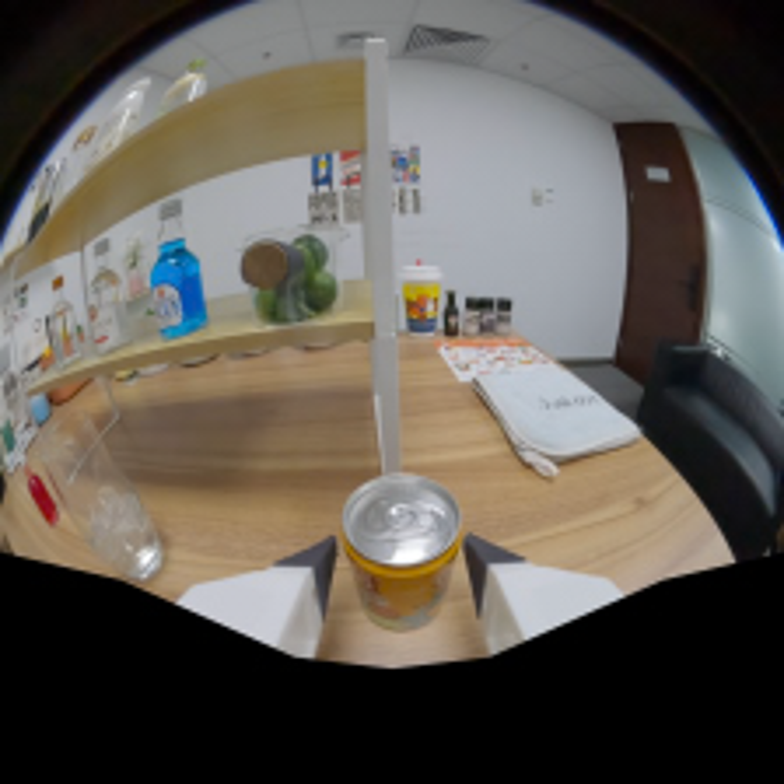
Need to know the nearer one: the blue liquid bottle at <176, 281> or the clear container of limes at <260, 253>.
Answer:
The clear container of limes.
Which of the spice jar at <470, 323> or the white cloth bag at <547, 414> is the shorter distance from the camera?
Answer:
The white cloth bag.
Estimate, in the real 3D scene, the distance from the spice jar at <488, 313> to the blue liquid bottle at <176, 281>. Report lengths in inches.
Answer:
Roughly 23.3 in.
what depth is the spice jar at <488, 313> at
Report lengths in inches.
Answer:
Roughly 24.4 in.
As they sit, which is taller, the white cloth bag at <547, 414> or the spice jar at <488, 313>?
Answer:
The spice jar.
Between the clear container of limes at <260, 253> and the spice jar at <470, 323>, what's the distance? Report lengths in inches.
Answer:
Roughly 22.8 in.
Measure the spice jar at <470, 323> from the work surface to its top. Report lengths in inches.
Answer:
Roughly 2.8 in.
